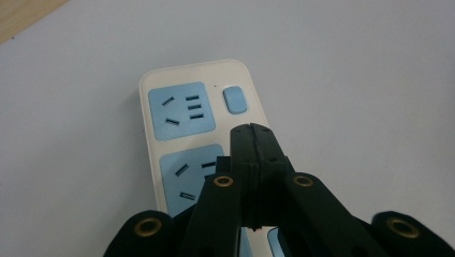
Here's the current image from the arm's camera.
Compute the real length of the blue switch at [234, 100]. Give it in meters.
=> 0.017m.
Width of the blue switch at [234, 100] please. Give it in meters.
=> 0.012m.
